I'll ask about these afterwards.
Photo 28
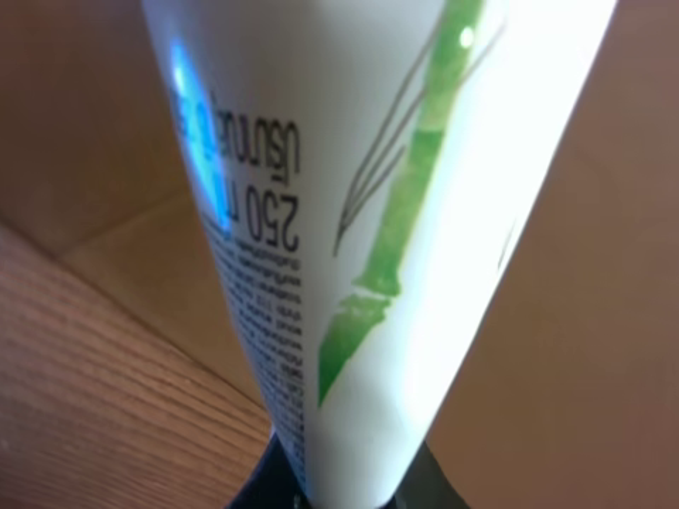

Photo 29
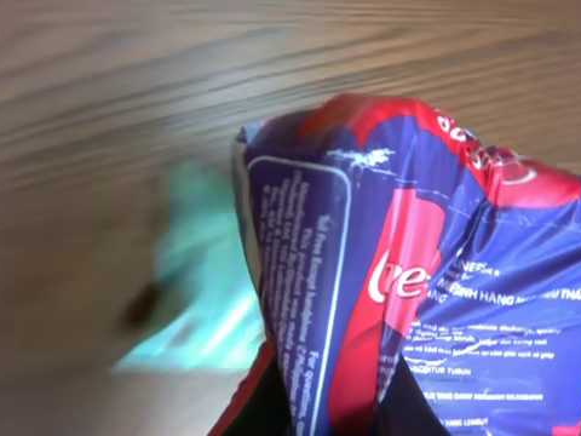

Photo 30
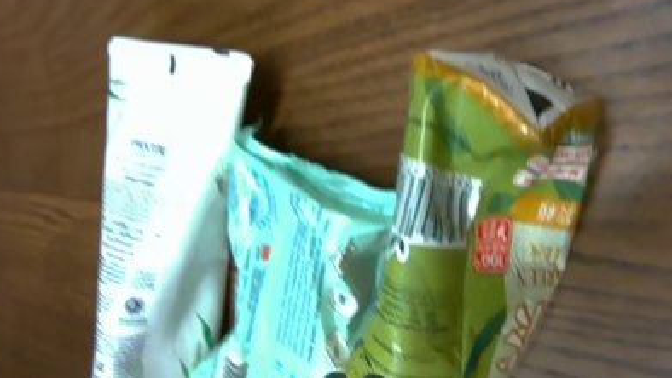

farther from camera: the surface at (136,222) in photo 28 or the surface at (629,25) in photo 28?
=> The surface at (136,222) in photo 28
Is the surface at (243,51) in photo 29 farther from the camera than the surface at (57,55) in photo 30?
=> No
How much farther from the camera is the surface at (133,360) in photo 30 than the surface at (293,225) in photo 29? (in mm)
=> 160 millimeters
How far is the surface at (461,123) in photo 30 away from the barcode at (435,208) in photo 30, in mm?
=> 21 millimeters
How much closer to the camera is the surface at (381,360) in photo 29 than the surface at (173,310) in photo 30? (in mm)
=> 166 millimeters
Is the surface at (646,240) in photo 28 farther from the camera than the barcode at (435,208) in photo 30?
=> Yes
